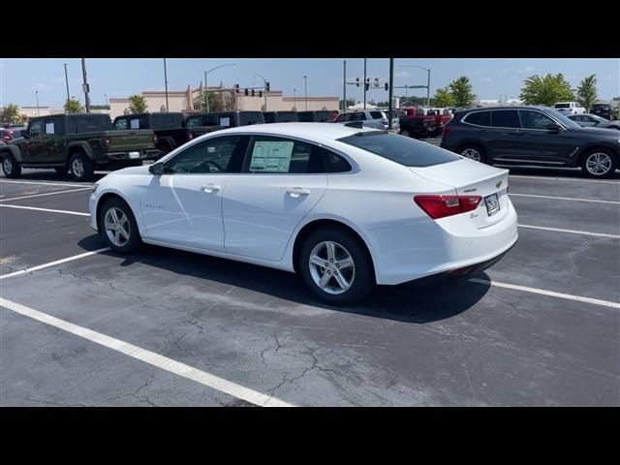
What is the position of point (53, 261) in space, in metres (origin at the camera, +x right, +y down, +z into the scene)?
(-3.14, 0.35, 6.32)

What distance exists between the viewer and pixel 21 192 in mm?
12633

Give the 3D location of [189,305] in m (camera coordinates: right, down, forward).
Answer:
(-1.11, 0.67, 4.74)

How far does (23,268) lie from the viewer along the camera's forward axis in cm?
605

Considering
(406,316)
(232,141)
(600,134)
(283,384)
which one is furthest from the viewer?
(600,134)

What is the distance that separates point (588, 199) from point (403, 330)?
7177 mm

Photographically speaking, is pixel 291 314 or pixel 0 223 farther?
pixel 0 223

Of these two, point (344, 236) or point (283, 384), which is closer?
point (283, 384)

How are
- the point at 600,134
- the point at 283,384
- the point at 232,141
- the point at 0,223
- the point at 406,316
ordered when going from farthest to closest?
the point at 600,134
the point at 0,223
the point at 232,141
the point at 406,316
the point at 283,384

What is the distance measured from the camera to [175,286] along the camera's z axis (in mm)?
5266

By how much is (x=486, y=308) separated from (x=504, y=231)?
2.27ft

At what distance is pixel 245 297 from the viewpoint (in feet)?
16.0

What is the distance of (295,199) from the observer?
468 centimetres

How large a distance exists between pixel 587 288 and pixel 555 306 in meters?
0.68

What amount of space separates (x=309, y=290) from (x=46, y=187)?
431 inches

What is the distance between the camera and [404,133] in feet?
97.5

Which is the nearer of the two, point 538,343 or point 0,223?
point 538,343

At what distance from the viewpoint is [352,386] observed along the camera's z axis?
3.30 meters

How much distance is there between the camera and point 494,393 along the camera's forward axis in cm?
316

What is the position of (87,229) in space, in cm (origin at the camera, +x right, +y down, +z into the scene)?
(-344, -5, 798)

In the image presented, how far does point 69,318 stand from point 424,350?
9.97 ft

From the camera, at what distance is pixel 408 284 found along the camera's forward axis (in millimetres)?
4227

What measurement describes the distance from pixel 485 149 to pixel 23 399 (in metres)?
12.3
